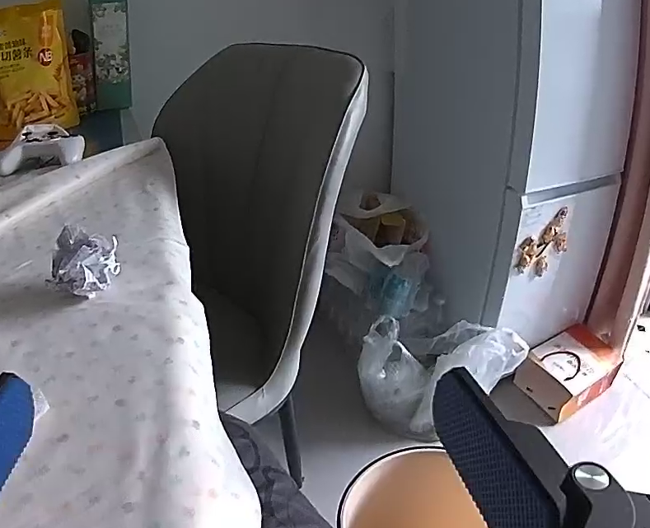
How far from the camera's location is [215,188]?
2.921 ft

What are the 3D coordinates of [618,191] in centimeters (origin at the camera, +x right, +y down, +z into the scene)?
(82.1, -17.9, 122.2)

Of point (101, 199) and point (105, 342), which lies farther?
point (101, 199)

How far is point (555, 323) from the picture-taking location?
1353 millimetres

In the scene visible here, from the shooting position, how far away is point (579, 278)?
51.56 inches

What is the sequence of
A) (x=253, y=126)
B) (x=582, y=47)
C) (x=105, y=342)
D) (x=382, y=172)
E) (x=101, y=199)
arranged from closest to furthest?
(x=105, y=342) < (x=101, y=199) < (x=253, y=126) < (x=582, y=47) < (x=382, y=172)

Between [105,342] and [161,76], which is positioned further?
[161,76]

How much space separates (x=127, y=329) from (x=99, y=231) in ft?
0.647

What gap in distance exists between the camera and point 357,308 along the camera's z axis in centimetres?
139.1

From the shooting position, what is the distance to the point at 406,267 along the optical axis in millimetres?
1269

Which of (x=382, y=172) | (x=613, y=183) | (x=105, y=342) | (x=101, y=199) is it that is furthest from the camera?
(x=382, y=172)

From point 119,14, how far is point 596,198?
4.131ft

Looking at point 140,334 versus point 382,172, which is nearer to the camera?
point 140,334

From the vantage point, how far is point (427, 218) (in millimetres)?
1398

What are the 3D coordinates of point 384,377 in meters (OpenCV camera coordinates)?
(0.145, 0.268, 1.180)

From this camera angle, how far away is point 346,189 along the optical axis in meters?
1.496

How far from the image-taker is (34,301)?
40.9cm

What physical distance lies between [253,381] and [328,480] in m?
0.477

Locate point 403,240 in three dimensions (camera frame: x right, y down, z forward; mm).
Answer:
(221, -65, 1412)

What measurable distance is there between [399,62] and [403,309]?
67.2cm

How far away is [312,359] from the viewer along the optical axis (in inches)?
56.40

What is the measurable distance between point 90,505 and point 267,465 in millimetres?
150

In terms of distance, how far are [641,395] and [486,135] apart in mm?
933
